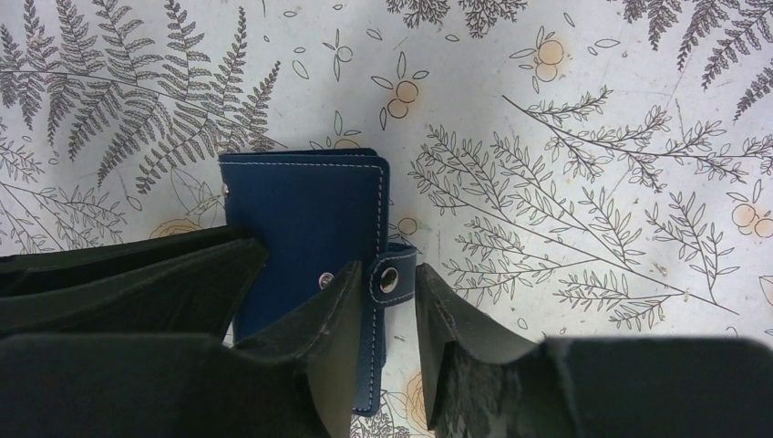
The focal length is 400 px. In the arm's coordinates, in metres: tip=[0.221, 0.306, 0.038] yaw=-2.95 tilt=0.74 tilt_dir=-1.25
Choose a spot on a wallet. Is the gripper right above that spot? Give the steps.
Wallet: at (307, 196)
Where the gripper would land: (389, 269)
Error right in the image ≈ -0.033 m
Error up in the image ≈ 0.028 m
Image right, in the arm's axes = (cos(yaw), sin(yaw)) = (cos(-2.95), sin(-2.95)) = (-0.982, -0.190)
Image up, in the arm's axes = (-sin(yaw), cos(yaw)) = (0.190, -0.982)
Move = error right × image right + error up × image up = -0.033 × (-0.982, -0.190) + 0.028 × (0.190, -0.982) = (0.038, -0.021) m
New position = tip + move = (0.221, 0.306) + (0.038, -0.021) = (0.259, 0.285) m
Length of the move = √(0.038² + (-0.021)²) = 0.043 m
Lined up (within 0.02 m)? 0.043 ≥ 0.02, so no
